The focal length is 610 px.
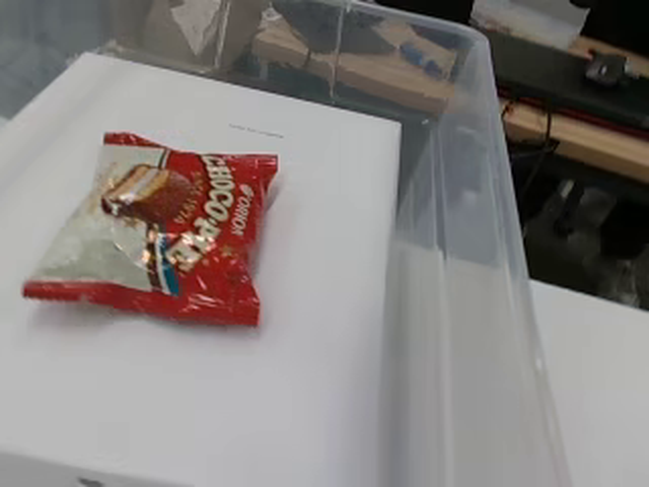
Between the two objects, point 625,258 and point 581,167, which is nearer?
point 581,167

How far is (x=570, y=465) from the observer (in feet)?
1.383

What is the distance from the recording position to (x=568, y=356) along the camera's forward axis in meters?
0.500

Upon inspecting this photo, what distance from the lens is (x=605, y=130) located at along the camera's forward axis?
1.044m

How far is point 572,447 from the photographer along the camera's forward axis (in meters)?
0.433

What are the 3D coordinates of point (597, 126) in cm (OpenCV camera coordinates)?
(45.6, -19.8, 105.0)

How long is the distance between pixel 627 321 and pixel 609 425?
12.6cm

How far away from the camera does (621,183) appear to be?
100.5 centimetres

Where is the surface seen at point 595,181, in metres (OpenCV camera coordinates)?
(0.439, -0.102, 1.017)

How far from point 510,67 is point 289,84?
74.3 cm

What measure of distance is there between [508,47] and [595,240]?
3.603ft

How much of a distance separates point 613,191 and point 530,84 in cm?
22.8

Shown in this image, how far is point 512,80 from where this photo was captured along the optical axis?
1.060m

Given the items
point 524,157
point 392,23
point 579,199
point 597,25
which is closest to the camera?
point 392,23

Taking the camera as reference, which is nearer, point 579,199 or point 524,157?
point 524,157

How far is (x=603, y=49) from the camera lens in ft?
4.670

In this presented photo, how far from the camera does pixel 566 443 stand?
1.428 ft
